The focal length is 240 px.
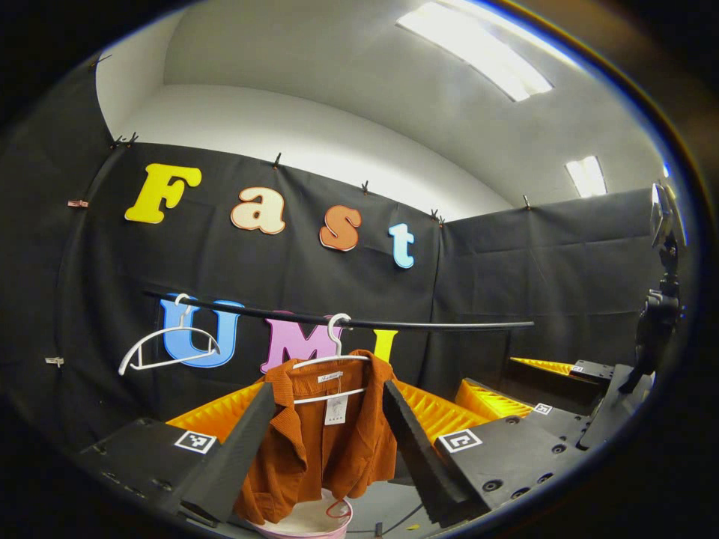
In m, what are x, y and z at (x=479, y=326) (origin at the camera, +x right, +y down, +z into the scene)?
(0.239, 0.124, 0.416)

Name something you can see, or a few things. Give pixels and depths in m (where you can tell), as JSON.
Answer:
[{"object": "stand", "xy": [661, 322]}, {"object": "pink-and-white laundry hamper", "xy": [305, 522]}, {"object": "empty white hanger", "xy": [163, 348]}, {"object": "black rail", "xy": [433, 326], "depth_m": 0.416}, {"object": "rust-orange jacket", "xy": [317, 438], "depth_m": 0.387}]

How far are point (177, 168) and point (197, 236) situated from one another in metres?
0.415

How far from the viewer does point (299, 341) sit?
863 millimetres

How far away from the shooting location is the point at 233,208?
85.0cm

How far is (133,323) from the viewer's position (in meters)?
0.551

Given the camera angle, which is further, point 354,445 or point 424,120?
point 424,120

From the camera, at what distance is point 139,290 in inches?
23.21

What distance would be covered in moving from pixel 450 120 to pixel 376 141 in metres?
0.786

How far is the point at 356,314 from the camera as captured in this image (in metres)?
1.019

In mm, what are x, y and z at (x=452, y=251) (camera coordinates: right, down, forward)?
(497, -106, 1201)

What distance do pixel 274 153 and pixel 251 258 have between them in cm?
69.1

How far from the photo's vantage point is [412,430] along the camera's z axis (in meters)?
0.086

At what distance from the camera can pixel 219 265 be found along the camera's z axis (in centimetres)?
77.4

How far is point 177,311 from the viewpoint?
2.160 feet

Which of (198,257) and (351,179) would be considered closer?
(198,257)

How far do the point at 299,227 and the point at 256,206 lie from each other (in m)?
0.214

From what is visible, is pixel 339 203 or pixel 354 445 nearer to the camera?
pixel 354 445
